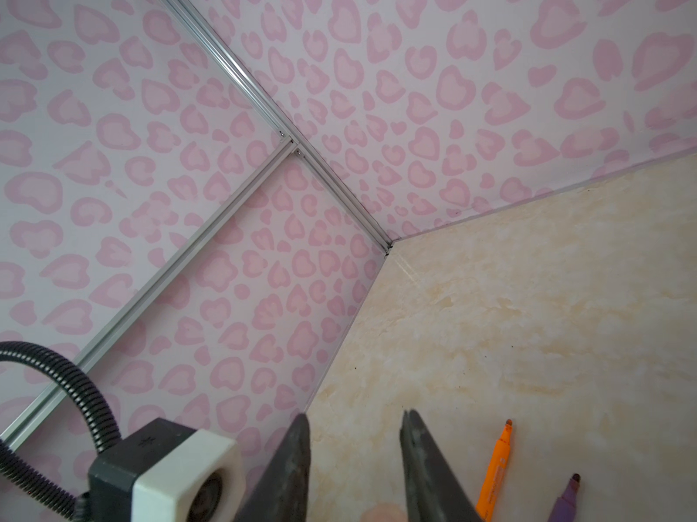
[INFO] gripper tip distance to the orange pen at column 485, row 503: 311 mm
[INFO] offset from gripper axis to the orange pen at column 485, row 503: 139 mm to the right, 258 mm down
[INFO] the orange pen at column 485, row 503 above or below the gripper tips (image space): below
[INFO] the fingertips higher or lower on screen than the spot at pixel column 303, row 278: lower
